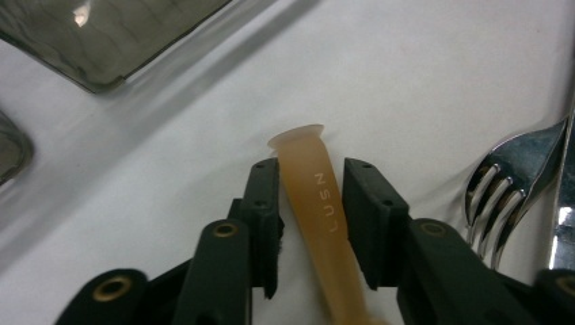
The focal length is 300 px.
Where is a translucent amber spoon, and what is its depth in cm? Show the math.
Pixel: (319, 209)
Endpoints: (304, 238), (345, 224)
Size in the image = sqrt((345 - 304)**2 + (238 - 224)**2) = 43 px
Actual size ~ 1.3 cm
Distance from the camera = focal length * actual size / size in the image = 300 * 1.3 / 43 = 9.1 cm
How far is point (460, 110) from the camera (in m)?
0.118
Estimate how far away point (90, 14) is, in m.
0.085
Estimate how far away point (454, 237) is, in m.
0.065
